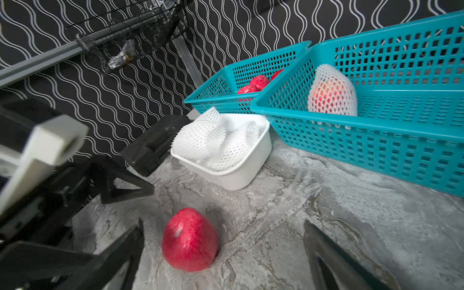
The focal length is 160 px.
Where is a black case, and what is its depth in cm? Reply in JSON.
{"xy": [145, 152], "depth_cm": 49.0}
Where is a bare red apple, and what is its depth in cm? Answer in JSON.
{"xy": [260, 81], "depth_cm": 50.5}
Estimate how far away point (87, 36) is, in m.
0.531
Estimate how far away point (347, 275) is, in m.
0.065
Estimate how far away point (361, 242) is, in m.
0.183
